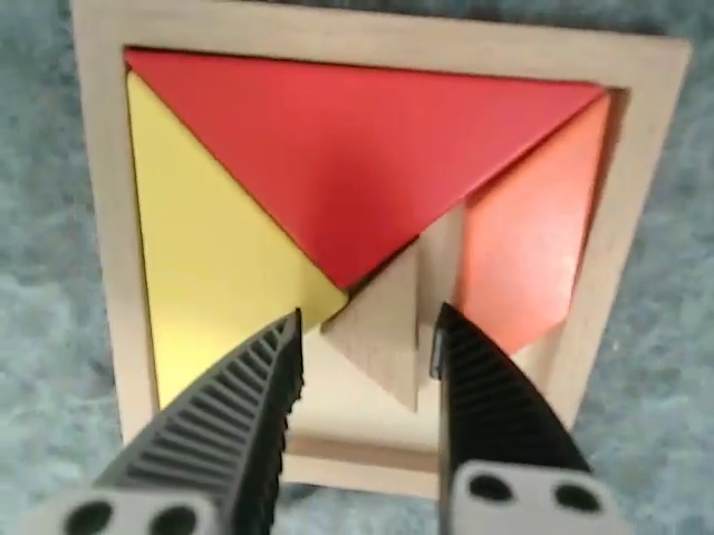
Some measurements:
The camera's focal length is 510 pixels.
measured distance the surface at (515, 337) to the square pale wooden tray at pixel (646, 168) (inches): 1.7
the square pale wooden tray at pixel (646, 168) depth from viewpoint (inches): 3.8
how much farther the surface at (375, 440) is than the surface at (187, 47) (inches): 1.7
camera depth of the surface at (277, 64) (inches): 3.8
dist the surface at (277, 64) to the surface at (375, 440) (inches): 3.9
